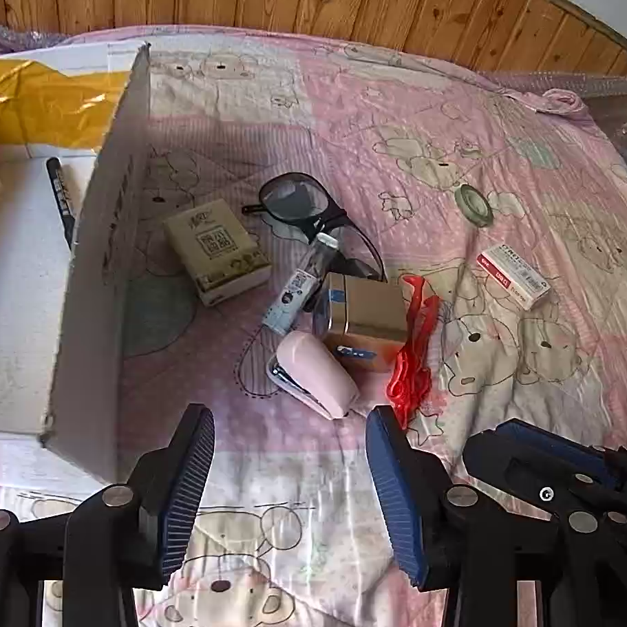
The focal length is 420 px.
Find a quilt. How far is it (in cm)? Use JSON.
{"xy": [530, 170], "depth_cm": 49.7}
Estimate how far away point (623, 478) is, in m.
0.123
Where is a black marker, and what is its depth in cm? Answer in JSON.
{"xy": [62, 190], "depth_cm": 32.3}
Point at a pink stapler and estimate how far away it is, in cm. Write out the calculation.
Location: (317, 376)
Endpoints: (276, 348), (355, 400)
Apparent span = √((355 − 276)² + (400 − 348)²) = 95 px
Physical span ≈ 5.8 cm
Depth = focal length × physical span ÷ apparent span = 420 × 5.8 ÷ 95 = 25.6 cm
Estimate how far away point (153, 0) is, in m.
0.477
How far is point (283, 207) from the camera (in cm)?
34.0
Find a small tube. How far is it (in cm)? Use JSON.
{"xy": [300, 287], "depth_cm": 29.9}
